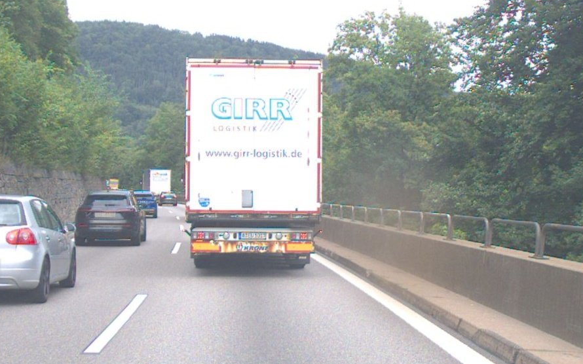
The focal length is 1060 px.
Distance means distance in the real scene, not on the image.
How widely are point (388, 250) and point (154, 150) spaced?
19.8 ft

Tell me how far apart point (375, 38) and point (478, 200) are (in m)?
24.9

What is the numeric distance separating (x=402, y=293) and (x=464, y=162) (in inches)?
895

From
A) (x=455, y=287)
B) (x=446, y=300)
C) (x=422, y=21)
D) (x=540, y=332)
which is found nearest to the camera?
(x=540, y=332)

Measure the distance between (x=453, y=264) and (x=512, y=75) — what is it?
912 inches

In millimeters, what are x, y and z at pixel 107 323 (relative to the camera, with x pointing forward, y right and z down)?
(12516, -2188, 1600)

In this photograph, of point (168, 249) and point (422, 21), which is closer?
point (168, 249)

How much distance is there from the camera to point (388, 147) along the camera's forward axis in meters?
58.4

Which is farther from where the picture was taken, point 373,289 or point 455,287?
point 373,289

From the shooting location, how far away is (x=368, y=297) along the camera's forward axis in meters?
16.2

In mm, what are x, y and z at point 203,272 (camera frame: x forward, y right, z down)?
(21098, -1765, 1735)

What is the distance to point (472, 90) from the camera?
122 ft

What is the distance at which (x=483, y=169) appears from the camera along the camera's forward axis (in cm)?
4094

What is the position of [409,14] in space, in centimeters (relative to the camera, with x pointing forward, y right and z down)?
(6094, 675, -915)

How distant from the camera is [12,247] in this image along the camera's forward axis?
13.4 meters

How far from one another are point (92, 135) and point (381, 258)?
113 ft

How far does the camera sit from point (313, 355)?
406 inches

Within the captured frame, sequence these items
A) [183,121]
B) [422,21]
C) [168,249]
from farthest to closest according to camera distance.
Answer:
[422,21]
[168,249]
[183,121]

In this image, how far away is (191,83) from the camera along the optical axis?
19.1 m

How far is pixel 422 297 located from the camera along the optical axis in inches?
591

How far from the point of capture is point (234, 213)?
19114 mm

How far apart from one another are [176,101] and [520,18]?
21169 mm

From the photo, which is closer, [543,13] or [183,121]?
[183,121]
